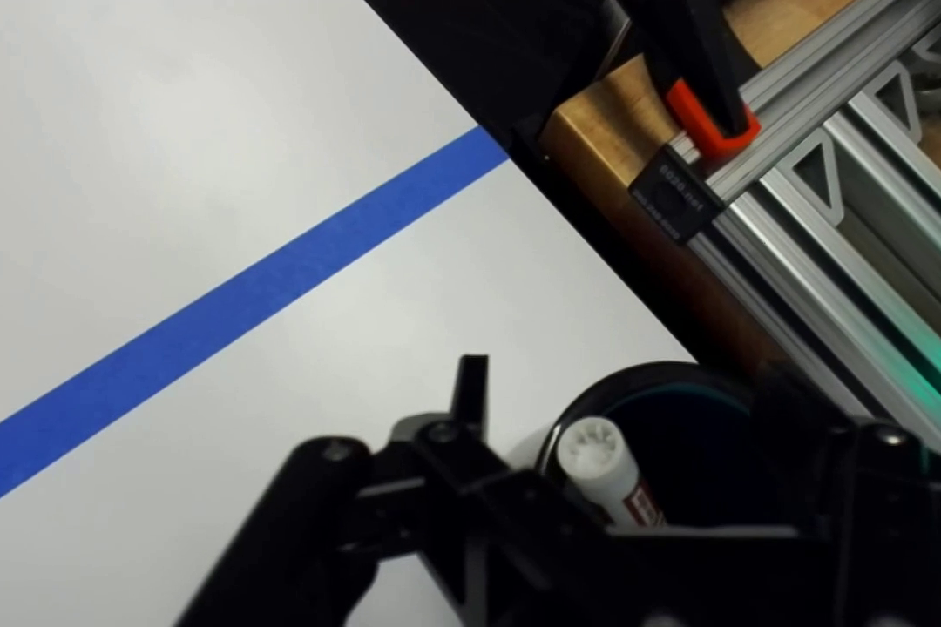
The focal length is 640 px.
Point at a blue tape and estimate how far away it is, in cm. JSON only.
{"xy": [12, 451], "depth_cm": 23.1}
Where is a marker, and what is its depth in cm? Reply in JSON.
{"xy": [592, 451], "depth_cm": 17.4}
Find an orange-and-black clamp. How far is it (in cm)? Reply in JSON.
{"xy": [705, 92], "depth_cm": 26.7}
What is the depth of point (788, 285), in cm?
27.0
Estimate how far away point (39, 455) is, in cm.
23.3
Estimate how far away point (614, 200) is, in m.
0.318
